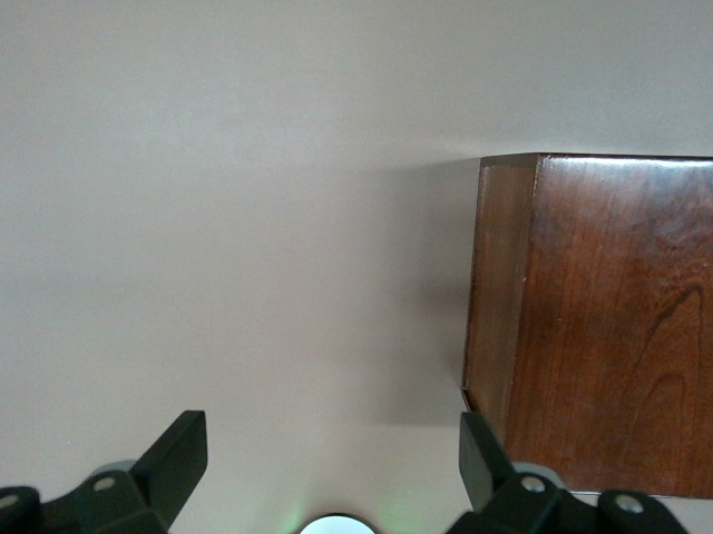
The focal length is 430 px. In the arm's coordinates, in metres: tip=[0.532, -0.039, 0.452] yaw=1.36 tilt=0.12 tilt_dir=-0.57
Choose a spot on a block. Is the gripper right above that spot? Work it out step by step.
Block: pixel (587, 369)
Where the gripper would land: (365, 252)
Offset right in the picture ~ 0.219 m
Offset up in the picture ~ -0.087 m
Picture right, in the arm's axes = (cos(yaw), sin(yaw)) = (cos(1.36), sin(1.36)) = (0.209, 0.978)
Picture up, in the arm's axes = (-sin(yaw), cos(yaw)) = (-0.978, 0.209)
Move = offset right * picture right + offset up * picture up = 0.219 * (0.209, 0.978) + (-0.087) * (-0.978, 0.209) = (0.131, 0.196) m
New position = tip + move = (0.532, -0.039) + (0.131, 0.196) = (0.663, 0.157) m
Distance to move = sqrt(0.131**2 + 0.196**2) = 0.236 m
Lined up (within 0.02 m)? 0.236 >= 0.02, so no
